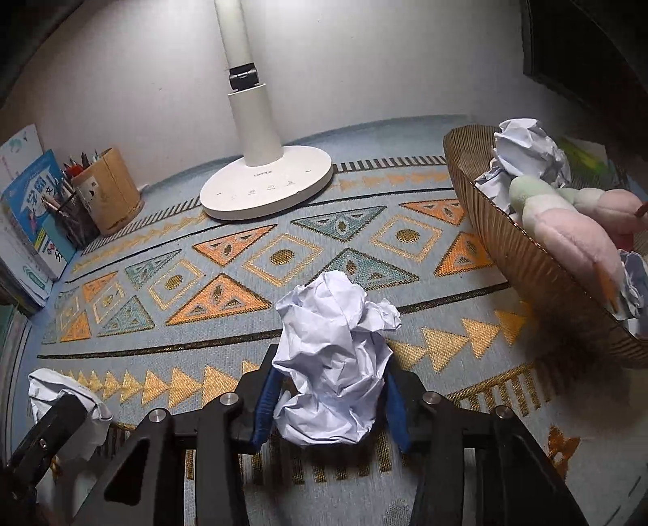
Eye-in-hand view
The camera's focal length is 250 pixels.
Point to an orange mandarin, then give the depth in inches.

I don't see an orange mandarin.

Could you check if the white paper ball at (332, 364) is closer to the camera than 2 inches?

nope

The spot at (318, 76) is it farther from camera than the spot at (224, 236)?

yep

